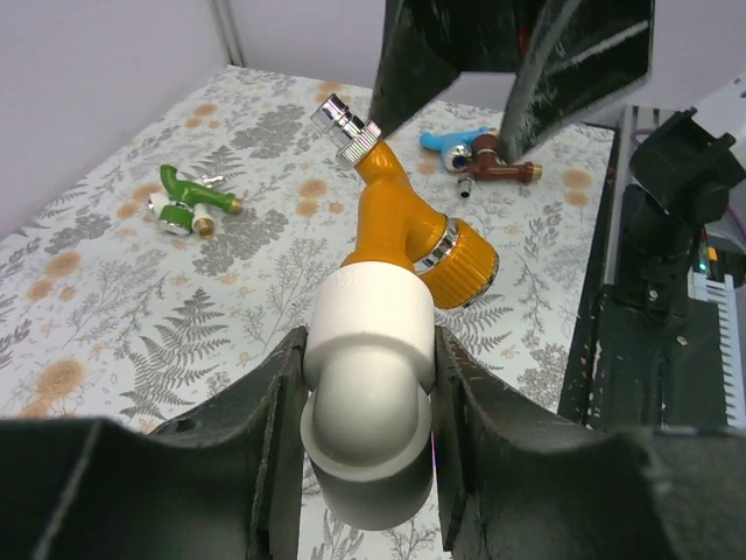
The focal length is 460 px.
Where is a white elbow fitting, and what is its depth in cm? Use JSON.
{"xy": [368, 361], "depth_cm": 11.0}
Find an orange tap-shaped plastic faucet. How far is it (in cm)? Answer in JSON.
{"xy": [402, 232], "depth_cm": 17.1}
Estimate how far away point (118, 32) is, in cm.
67.4
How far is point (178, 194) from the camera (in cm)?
56.7
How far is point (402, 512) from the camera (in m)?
0.112
